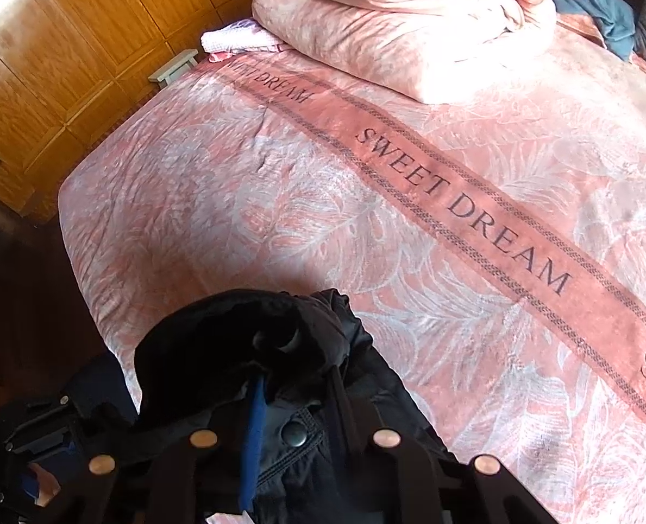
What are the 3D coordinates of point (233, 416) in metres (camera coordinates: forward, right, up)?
(0.084, -0.025, -0.043)

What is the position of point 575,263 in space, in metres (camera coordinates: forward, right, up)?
(0.379, 0.365, 0.008)

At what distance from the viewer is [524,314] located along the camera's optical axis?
36.7 centimetres

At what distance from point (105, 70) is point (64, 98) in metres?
0.288

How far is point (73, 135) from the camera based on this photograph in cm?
148.2

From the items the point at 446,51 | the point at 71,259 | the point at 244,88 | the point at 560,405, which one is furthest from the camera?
the point at 244,88

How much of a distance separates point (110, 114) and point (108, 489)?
2204 millimetres

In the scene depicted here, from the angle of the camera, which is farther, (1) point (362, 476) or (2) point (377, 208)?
(2) point (377, 208)

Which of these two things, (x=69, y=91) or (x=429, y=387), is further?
(x=69, y=91)

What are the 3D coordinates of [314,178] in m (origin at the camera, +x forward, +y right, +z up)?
(0.542, -0.012, 0.138)

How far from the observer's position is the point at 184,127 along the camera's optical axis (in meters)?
0.727

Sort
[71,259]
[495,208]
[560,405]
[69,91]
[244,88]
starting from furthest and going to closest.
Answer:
[69,91] → [244,88] → [71,259] → [495,208] → [560,405]

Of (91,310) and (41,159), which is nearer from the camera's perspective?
(91,310)

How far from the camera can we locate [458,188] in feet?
1.562

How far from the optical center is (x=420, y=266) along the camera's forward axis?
432mm

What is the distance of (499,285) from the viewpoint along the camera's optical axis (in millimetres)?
394

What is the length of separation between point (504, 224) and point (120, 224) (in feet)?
2.367

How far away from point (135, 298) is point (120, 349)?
3.89 inches

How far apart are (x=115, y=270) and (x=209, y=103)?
1.580 ft

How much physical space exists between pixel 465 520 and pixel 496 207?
48.0 cm

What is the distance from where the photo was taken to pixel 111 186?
2.307ft

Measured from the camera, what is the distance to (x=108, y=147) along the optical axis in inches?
32.39

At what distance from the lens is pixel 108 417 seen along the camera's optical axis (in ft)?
0.463
